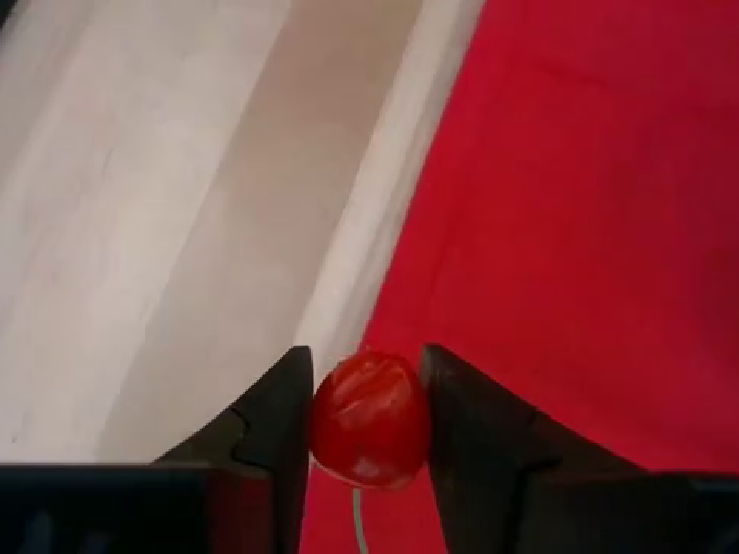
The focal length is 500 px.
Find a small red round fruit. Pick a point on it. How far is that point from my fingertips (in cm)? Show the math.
Where the fingertips would meet: pixel (368, 369), depth ~ 11.0 cm
Small red round fruit: pixel (370, 413), depth ~ 8.7 cm
Forward = object depth - fingertip depth = 8.7 - 11.0 = -2.3 cm
Right of the fingertips ~ -0.2 cm
Down from the fingertips ~ 0.4 cm
Straight-line distance = sqrt(forward**2 + right**2 + down**2) = sqrt((-2.3)**2 + (-0.2)**2 + 0.4**2) = 2.3 cm
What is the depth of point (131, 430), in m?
0.15
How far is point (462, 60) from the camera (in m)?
0.18
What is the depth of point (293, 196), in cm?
17.2
